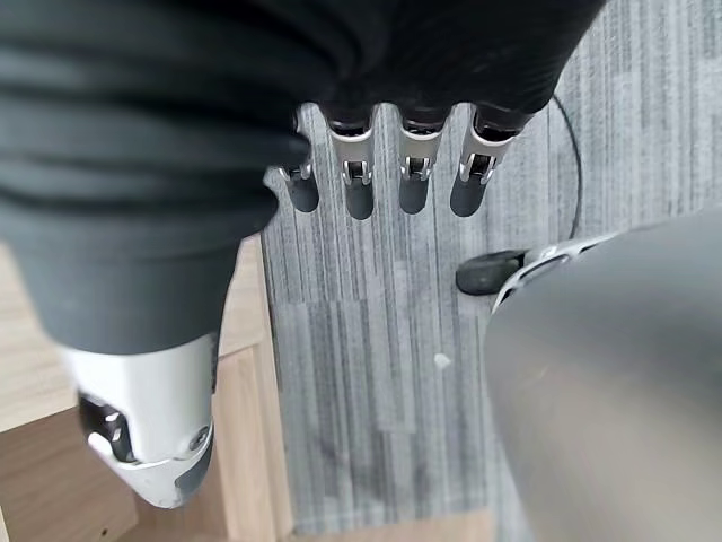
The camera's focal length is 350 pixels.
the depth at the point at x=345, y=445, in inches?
approximately 27.4 inches
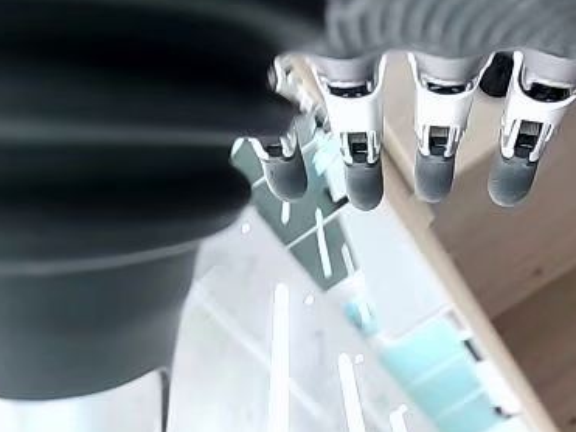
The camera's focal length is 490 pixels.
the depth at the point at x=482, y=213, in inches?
approximately 27.8 inches
